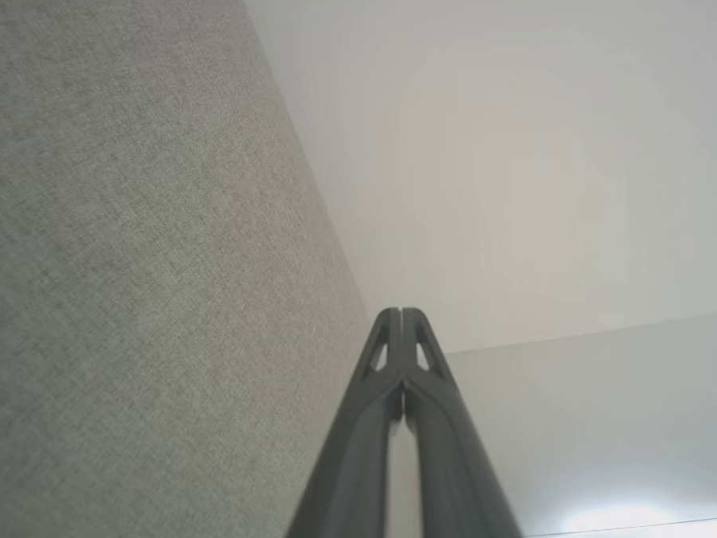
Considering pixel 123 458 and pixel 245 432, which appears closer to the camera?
pixel 123 458

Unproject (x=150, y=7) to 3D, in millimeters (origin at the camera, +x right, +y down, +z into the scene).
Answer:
(-115, -144, 221)

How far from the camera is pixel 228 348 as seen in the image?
0.227m

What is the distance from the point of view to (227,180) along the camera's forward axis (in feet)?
0.844

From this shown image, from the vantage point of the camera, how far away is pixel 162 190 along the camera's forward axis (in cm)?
20.3

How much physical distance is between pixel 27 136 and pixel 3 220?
3.3 cm

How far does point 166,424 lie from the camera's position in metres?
0.182

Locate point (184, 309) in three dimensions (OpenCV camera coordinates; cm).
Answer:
(-8.4, 2.0, 20.2)

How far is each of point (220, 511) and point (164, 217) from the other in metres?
0.147

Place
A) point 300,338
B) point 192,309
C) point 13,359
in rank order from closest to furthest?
point 13,359 < point 192,309 < point 300,338

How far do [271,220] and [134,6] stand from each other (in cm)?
14.7

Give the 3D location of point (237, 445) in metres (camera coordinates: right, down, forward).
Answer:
(-0.064, 0.095, 0.221)

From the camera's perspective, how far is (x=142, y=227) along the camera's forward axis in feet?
0.616

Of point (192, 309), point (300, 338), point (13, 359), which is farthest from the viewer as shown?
point (300, 338)

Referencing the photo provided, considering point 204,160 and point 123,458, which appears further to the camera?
point 204,160

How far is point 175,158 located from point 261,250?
3.30 inches

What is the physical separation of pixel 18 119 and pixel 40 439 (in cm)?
11.0

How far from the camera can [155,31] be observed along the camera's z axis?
220 millimetres

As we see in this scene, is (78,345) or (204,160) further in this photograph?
(204,160)

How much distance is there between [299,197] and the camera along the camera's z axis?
14.36 inches

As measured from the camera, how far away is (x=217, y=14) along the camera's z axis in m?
0.289

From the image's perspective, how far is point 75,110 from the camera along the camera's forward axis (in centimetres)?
16.7

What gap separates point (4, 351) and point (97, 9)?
0.155 m
